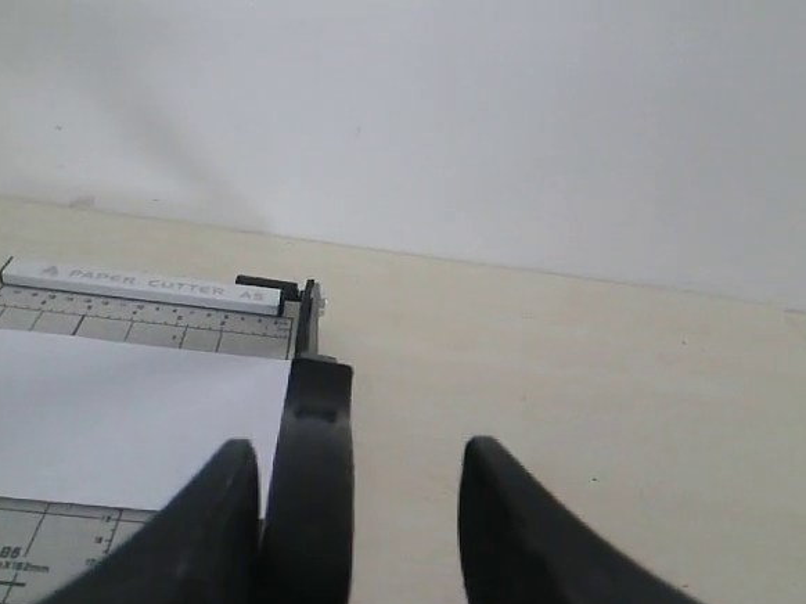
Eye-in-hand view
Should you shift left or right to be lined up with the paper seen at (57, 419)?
left
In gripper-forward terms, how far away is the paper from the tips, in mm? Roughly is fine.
186
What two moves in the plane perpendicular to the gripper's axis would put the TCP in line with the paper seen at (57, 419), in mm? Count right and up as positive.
-143, -93
